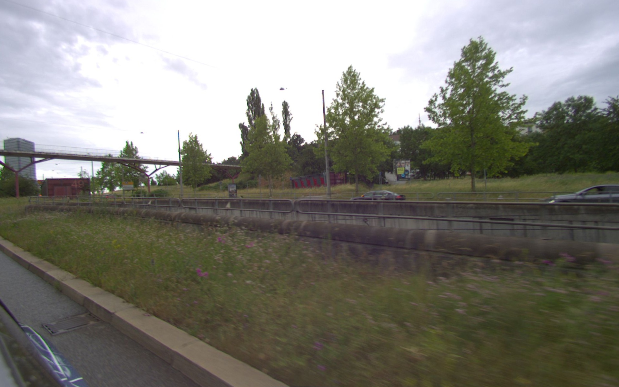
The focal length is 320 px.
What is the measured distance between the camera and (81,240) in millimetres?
7926

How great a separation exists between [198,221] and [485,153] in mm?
26007

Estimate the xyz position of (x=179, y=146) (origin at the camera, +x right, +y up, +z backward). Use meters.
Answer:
(-21.24, 7.50, -54.46)

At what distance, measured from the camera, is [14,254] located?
7.60 m

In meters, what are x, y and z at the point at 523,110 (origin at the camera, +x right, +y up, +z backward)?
(16.89, 6.15, -24.87)

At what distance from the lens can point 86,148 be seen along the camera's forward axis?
55.6 metres

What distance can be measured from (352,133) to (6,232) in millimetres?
27211

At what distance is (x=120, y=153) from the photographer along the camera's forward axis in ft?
234

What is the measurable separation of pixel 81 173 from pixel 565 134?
6697 centimetres

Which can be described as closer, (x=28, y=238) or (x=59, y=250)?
(x=59, y=250)

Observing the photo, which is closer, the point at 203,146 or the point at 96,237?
the point at 96,237

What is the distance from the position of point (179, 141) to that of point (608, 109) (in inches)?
2512

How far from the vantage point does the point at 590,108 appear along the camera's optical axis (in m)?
45.9

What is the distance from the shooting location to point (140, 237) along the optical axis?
27.3 ft

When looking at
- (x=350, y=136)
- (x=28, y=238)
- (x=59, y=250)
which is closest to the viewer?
(x=59, y=250)

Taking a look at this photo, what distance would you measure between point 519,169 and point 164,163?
6498 cm

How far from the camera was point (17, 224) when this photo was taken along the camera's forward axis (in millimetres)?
11772

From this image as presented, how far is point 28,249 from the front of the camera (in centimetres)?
798

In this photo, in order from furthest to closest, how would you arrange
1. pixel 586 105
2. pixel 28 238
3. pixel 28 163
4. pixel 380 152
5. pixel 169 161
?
1. pixel 169 161
2. pixel 28 163
3. pixel 586 105
4. pixel 380 152
5. pixel 28 238

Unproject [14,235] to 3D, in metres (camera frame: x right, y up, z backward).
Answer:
(-8.71, -1.27, -9.67)

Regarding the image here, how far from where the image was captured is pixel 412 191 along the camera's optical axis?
110ft

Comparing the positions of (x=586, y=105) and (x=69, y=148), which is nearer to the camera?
(x=586, y=105)

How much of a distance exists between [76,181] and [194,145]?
20176mm
